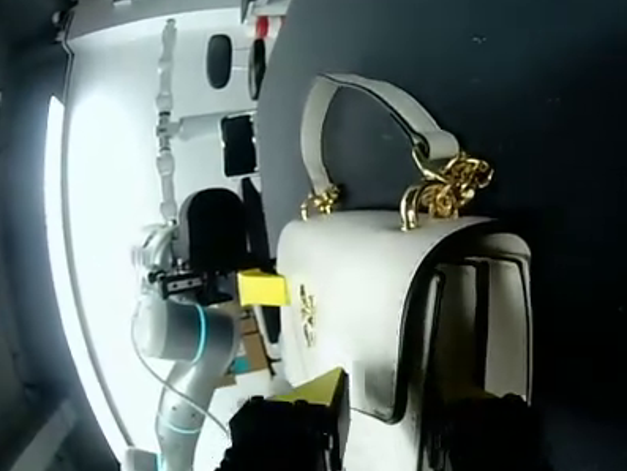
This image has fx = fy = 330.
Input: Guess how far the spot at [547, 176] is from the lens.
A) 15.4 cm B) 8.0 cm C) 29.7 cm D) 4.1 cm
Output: B
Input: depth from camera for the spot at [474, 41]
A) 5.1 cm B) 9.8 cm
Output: B
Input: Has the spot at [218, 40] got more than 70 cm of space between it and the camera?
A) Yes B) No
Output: A
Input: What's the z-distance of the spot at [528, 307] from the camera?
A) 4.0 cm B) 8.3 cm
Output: B
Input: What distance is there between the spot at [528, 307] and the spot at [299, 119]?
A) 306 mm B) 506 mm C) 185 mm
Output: A
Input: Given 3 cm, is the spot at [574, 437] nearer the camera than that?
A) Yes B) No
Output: B
